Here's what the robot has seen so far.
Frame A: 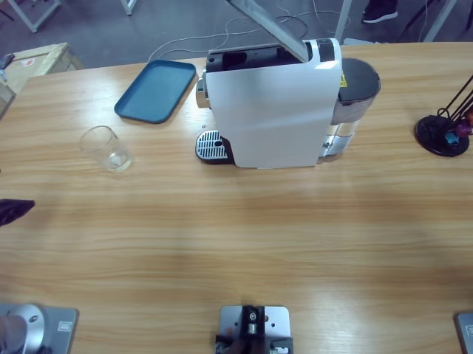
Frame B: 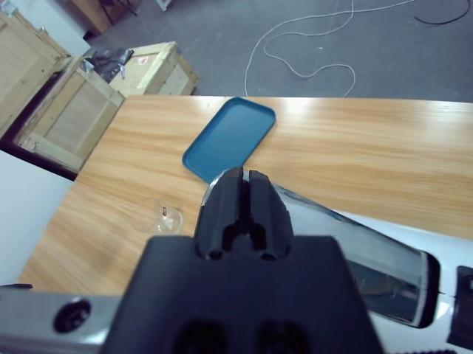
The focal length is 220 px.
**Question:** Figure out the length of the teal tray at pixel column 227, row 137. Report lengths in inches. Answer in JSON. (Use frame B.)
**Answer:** {"value_in": 9.2}

